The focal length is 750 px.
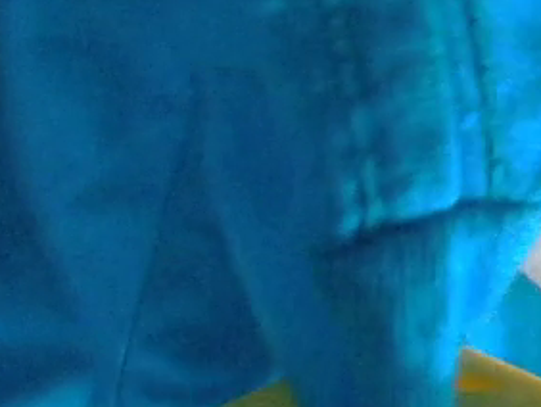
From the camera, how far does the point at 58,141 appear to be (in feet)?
0.671

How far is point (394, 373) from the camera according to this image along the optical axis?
3.24 inches

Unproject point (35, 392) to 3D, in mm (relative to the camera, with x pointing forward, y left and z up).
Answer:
(214, 60, -48)

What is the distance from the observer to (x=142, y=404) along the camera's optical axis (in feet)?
0.697

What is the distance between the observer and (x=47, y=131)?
0.670 feet

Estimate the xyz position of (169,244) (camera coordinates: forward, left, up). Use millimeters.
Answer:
(206, 26, -10)

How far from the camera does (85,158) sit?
0.673 ft

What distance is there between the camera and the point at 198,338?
0.207 m

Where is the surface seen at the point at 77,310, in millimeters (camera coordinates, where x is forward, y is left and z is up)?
(214, 50, -27)

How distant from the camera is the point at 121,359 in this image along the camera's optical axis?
0.701 ft

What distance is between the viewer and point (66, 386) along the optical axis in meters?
0.215

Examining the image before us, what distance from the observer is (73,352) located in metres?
0.216
